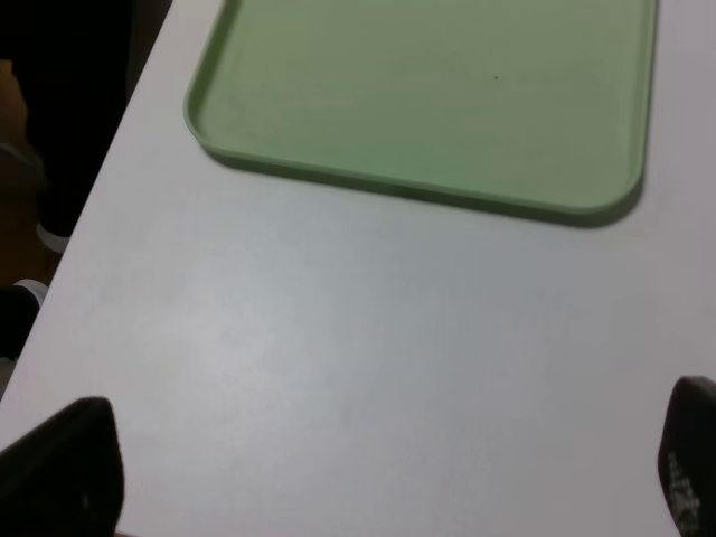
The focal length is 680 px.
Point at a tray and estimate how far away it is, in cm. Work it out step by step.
Pixel: (490, 105)
Edge pixels: (185, 112), (647, 112)
Size in pixels = 647 - 185 = 462 px
Physical size ≈ 26.4 cm
Depth = focal length * physical size / size in pixels = 680 * 26.4 / 462 = 38.9 cm
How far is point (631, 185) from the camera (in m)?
0.368
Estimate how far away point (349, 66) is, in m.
0.414
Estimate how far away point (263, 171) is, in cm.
39.1
